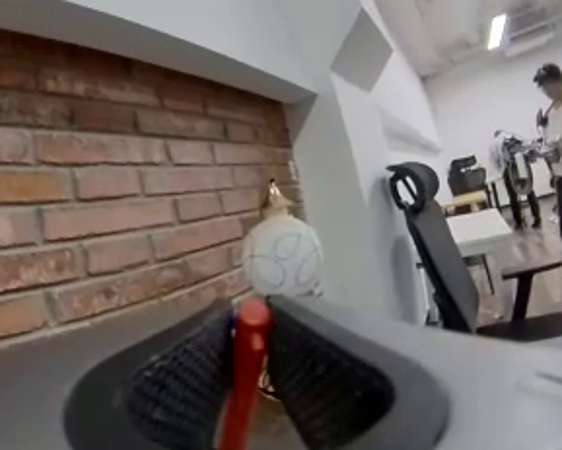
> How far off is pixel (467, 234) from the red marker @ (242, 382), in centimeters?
163.7 centimeters
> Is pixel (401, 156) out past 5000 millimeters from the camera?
No
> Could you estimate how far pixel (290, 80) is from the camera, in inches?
27.4 inches
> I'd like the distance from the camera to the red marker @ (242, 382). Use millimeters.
116 millimeters
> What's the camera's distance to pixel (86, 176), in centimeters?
39.2 centimeters
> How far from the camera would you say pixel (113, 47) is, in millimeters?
369 millimeters
